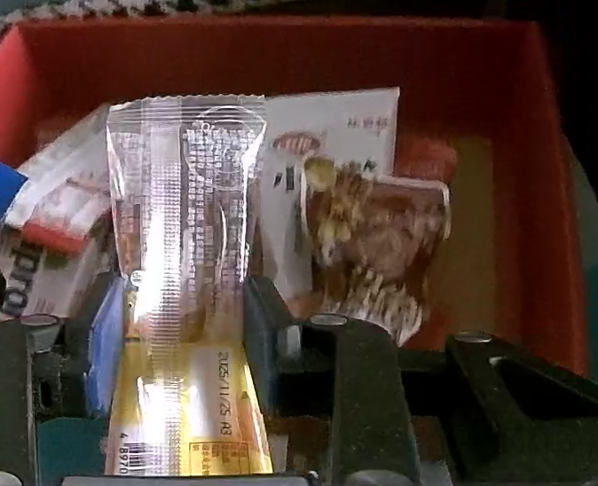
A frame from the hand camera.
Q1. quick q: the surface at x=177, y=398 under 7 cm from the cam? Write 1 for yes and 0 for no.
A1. 0

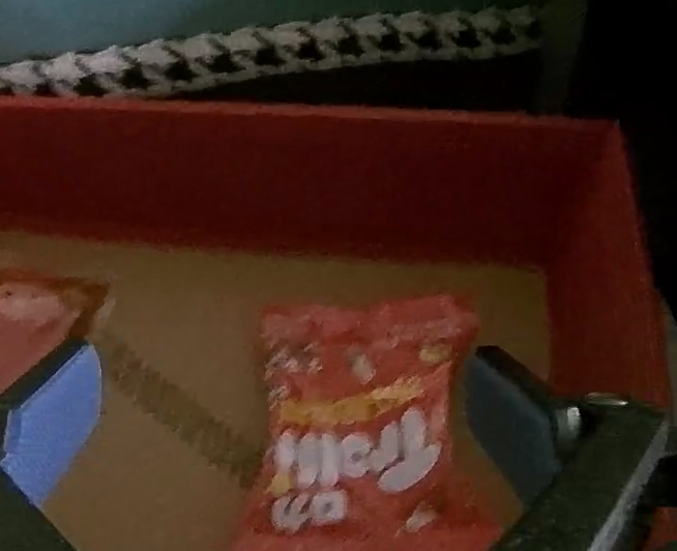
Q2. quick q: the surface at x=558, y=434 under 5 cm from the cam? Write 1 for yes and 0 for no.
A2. 0

